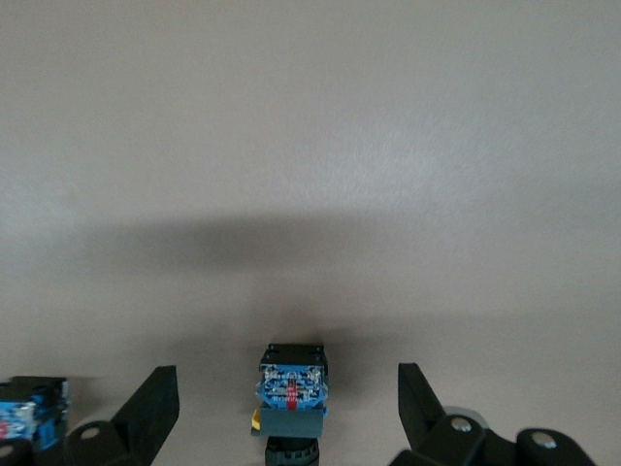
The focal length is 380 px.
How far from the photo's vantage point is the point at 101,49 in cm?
20.1

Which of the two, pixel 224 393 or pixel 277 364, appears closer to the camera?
pixel 277 364

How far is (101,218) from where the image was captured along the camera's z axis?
0.209 meters

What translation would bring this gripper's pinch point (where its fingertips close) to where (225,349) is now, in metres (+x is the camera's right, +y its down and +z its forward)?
(-0.039, 0.006, 0.048)

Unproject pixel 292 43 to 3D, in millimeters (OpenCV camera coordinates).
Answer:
(-11, -101, 197)

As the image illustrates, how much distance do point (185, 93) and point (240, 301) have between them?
11.7 centimetres

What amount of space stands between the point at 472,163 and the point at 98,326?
0.227 metres

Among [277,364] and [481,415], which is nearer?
[277,364]

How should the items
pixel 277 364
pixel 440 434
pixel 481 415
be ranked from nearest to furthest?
pixel 440 434
pixel 277 364
pixel 481 415

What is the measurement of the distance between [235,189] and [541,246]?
0.168 meters

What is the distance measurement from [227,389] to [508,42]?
242mm

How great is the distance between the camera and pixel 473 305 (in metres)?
0.204

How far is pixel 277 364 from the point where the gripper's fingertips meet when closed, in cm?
2.3

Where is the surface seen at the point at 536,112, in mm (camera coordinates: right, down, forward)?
(117, -64, 195)

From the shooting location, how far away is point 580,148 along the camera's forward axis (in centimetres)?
19.6

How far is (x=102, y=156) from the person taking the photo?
20.6cm

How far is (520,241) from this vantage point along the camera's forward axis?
0.201 m

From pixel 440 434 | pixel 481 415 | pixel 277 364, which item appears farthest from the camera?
pixel 481 415

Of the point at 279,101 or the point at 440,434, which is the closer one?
the point at 440,434

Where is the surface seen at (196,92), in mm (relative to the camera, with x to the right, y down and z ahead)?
(-63, -76, 201)

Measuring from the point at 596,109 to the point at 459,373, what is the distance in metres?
0.158

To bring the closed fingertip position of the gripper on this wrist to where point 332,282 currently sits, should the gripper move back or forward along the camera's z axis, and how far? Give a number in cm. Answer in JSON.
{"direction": "forward", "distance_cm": 4.3}

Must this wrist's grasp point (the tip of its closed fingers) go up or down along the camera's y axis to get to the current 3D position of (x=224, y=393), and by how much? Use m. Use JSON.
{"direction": "down", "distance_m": 0.031}

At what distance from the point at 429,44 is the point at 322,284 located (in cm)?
13.9

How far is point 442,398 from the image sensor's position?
209 millimetres

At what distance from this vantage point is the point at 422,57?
0.195 metres

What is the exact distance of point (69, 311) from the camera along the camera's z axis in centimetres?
21.3
